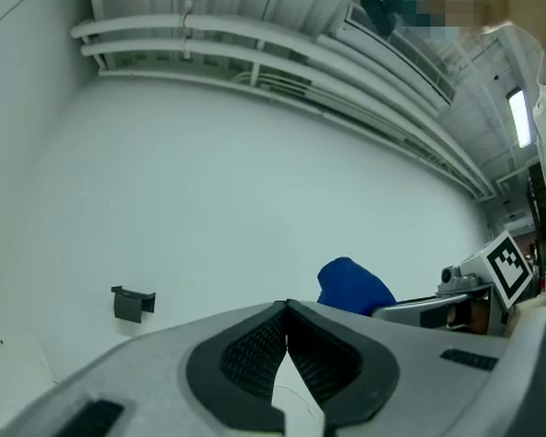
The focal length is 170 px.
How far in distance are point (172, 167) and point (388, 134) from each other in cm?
190.7

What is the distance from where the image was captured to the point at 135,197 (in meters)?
0.778

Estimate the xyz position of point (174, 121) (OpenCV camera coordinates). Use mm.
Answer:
(-634, -610, 948)

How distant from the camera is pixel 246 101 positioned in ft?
3.786

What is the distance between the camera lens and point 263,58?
885 millimetres

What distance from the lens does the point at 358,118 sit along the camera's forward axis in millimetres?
1353

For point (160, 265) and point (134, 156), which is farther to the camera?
point (134, 156)

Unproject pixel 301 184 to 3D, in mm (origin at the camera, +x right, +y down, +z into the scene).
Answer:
(177, -215, 1074)

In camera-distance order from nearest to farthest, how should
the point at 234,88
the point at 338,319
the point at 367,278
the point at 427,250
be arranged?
the point at 338,319 < the point at 367,278 < the point at 234,88 < the point at 427,250

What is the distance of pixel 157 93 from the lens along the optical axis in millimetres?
973

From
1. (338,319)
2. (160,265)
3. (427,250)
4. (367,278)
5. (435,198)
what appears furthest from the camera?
(435,198)

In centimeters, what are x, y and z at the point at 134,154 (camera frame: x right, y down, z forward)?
(-79.7, -36.4, 82.7)

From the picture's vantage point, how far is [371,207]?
3.957 feet

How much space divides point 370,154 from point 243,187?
1.198m

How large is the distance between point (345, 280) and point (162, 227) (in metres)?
0.866

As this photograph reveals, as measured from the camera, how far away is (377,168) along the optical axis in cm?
136.2

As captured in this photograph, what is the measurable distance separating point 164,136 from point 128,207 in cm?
46.8

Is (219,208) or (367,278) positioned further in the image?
(219,208)

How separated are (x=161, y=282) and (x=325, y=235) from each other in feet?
2.994

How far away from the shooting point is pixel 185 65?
113.6cm

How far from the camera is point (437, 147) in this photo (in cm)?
134.8

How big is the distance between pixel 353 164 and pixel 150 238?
1.432 meters

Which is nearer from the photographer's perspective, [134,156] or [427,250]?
[134,156]
